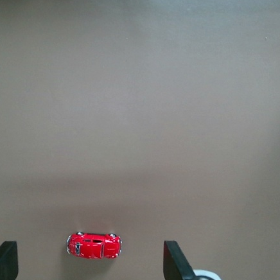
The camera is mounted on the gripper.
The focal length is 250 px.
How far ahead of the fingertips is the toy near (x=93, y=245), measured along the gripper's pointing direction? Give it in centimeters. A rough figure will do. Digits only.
32
